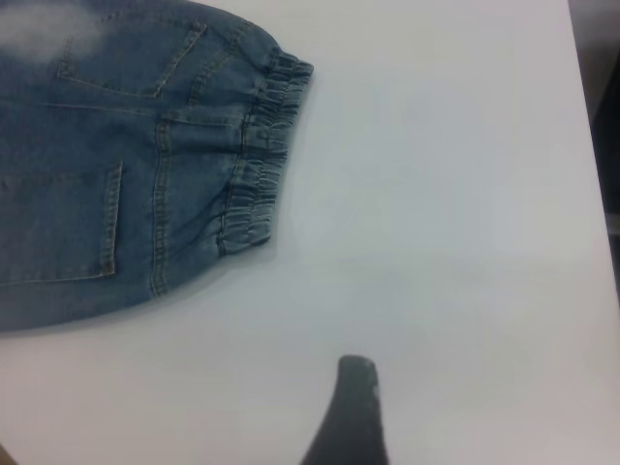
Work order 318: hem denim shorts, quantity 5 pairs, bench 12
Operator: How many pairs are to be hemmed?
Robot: 5 pairs
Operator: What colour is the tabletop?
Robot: The tabletop is white.
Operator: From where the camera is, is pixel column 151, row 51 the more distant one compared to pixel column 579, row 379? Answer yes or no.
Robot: Yes
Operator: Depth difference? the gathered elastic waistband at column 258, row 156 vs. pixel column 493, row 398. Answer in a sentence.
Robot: That's about 4.7 in.
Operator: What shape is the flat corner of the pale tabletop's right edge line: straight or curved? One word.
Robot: Straight
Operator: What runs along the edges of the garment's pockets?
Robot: Visible lines of stitching
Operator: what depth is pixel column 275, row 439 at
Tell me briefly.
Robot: Approximately 15.6 in.
